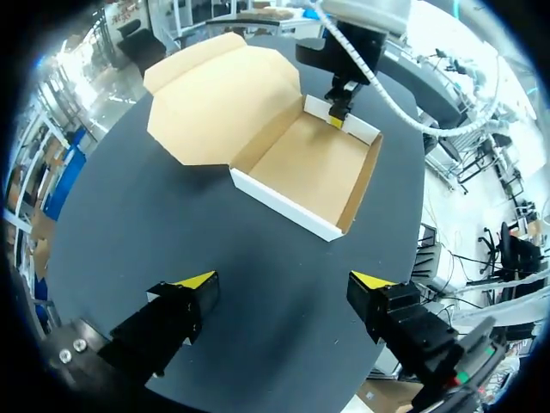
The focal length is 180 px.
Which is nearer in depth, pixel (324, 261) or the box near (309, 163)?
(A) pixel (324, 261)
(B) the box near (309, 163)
(A)

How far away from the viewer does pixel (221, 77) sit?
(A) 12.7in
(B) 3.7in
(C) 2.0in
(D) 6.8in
(D)

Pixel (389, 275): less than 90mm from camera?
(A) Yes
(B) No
(B)

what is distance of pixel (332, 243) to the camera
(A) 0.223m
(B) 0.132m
(A)

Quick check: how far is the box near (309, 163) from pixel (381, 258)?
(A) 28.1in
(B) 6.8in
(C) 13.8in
(B)

